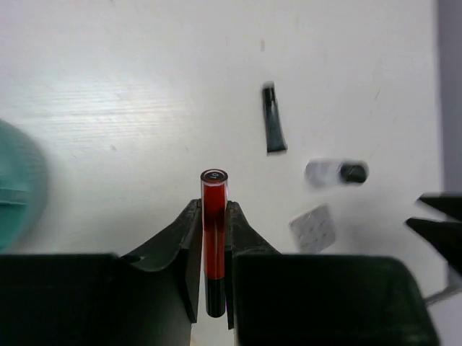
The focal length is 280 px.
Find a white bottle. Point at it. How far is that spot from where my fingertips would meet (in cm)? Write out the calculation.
Where the fingertips would meet: pixel (215, 207), depth ≈ 14.9 cm
White bottle: pixel (323, 173), depth ≈ 46.4 cm
Forward = object depth - fingertip depth = 46.4 - 14.9 = 31.5 cm
Right of the fingertips ≈ 16.5 cm
Down from the fingertips ≈ -2.1 cm
Straight-line distance = √(forward² + right² + down²) = √(31.5² + 16.5² + (-2.1)²) = 35.6 cm
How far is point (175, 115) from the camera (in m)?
0.372
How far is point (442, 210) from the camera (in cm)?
31.5
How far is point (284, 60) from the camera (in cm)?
43.3
